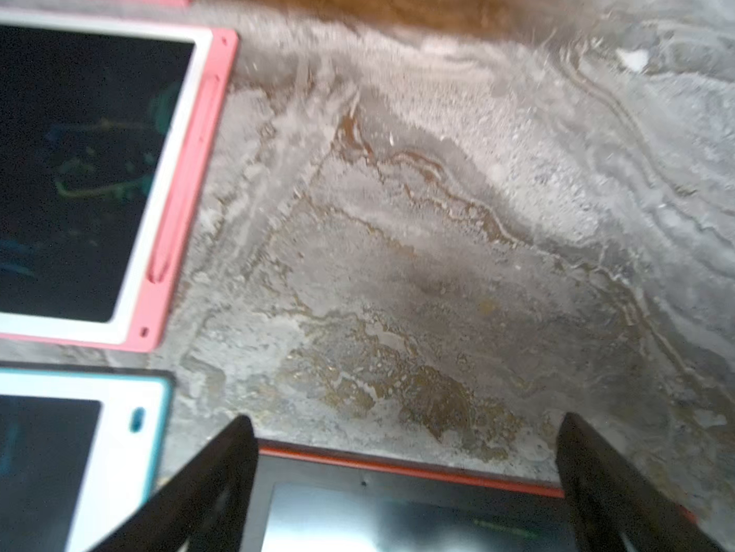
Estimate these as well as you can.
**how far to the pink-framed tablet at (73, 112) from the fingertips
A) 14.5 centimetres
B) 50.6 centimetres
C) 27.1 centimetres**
C)

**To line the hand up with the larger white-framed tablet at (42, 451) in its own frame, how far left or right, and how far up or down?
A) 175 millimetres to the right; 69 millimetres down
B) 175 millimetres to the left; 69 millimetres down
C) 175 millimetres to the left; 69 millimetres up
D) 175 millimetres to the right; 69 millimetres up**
B)

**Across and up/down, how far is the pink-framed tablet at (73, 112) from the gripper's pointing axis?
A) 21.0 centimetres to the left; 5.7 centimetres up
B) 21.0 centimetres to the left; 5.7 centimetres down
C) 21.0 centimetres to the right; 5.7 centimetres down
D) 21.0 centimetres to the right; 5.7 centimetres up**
A)

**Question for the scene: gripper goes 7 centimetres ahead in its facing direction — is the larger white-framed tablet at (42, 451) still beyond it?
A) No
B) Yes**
A)

